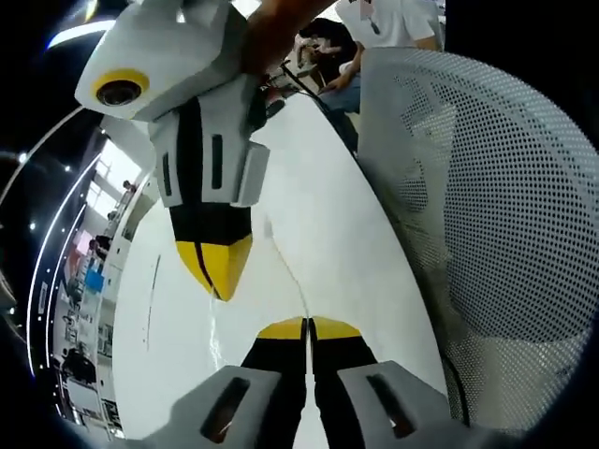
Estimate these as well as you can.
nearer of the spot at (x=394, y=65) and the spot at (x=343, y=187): The spot at (x=394, y=65)
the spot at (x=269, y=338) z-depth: 81 millimetres
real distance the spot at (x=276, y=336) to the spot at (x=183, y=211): 88 millimetres
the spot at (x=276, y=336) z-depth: 84 millimetres
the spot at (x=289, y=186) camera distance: 337 millimetres
